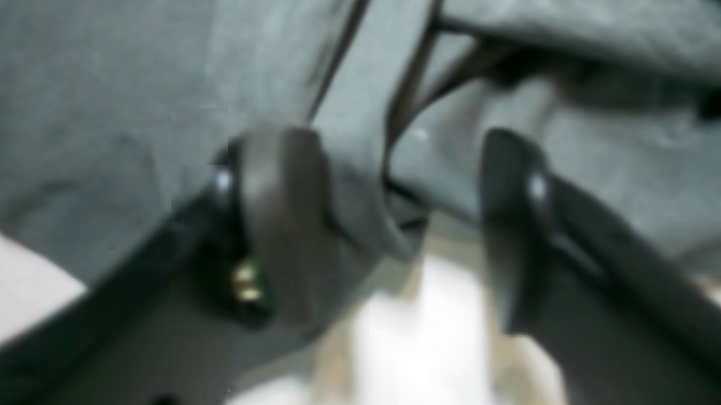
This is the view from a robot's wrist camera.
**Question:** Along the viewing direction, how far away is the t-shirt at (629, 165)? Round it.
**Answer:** 11 cm

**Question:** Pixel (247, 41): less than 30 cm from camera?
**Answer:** yes

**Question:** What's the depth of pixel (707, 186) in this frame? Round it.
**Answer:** 11 cm

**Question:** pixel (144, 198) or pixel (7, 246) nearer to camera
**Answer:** pixel (144, 198)

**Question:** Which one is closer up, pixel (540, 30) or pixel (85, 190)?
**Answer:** pixel (540, 30)

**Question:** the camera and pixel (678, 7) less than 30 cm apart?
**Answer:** yes

